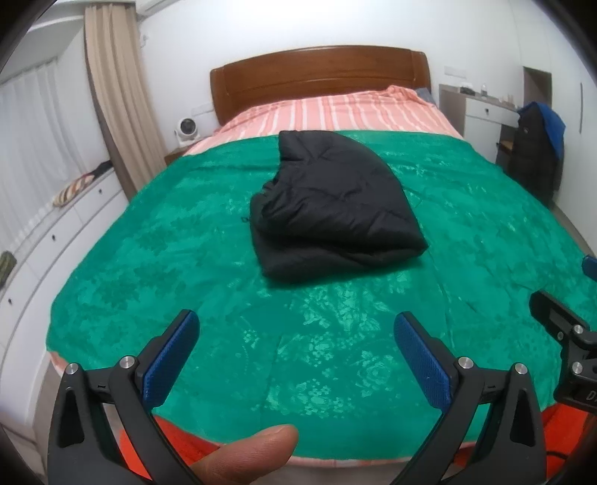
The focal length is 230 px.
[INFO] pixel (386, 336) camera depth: 0.269 meters
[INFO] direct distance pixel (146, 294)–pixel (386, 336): 0.457 meters
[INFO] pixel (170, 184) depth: 0.867 meters
